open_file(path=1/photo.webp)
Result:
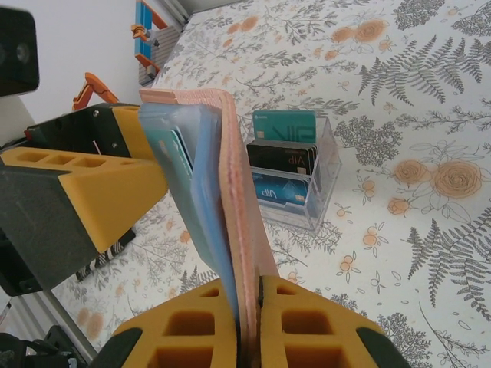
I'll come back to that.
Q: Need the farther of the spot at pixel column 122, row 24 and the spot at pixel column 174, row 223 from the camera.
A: The spot at pixel column 122, row 24
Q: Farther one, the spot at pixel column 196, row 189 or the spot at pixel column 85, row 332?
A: The spot at pixel column 85, row 332
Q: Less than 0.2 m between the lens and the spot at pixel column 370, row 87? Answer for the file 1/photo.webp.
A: No
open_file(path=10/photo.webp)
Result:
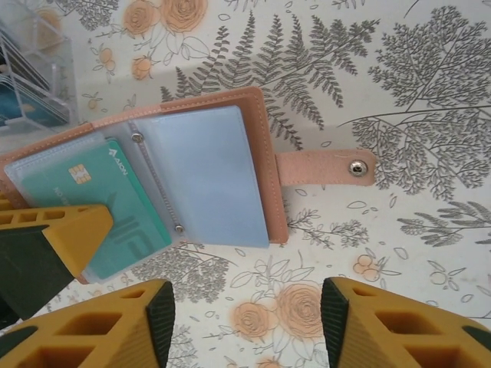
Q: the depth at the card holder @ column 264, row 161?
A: Approximately 0.174 m
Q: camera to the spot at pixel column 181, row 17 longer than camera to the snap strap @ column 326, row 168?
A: Yes
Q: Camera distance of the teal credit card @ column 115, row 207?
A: Approximately 0.187 m
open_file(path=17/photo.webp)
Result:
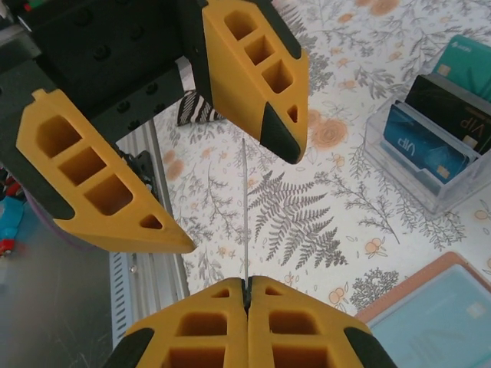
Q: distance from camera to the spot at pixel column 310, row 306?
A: Approximately 0.072 m
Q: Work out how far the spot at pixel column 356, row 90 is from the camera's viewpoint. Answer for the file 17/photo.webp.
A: Approximately 0.389 m
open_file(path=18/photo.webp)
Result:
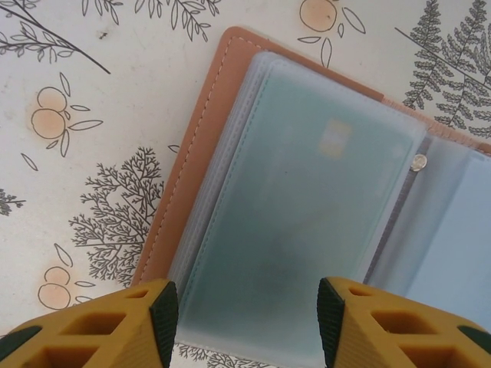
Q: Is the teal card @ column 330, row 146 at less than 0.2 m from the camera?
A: Yes
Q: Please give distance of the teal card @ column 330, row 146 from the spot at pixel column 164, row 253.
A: Approximately 0.067 m
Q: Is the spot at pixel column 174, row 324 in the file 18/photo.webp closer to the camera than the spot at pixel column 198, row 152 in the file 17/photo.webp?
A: Yes
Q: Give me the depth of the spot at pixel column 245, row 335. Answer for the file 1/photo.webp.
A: Approximately 0.068 m
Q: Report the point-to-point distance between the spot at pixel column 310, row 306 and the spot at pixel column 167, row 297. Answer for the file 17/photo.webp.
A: Approximately 0.368 m
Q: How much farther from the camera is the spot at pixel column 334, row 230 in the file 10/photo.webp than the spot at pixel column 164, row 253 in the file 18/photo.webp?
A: 0.091 m
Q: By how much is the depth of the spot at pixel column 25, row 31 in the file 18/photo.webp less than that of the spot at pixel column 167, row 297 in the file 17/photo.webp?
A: 0.307 m
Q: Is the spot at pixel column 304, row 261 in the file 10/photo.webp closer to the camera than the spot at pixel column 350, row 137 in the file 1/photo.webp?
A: Yes
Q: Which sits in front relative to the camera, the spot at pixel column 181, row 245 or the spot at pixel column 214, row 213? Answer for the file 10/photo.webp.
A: The spot at pixel column 214, row 213
